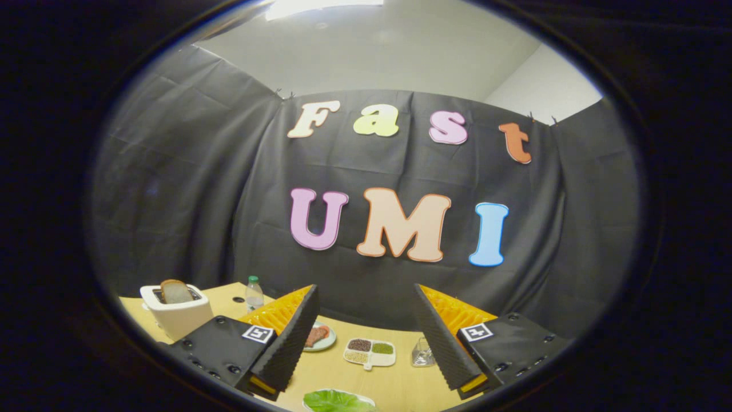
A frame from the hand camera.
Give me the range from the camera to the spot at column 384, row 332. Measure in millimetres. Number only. 600
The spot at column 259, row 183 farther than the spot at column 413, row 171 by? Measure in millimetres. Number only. 127
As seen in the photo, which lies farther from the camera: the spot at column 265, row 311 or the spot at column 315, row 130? spot at column 315, row 130
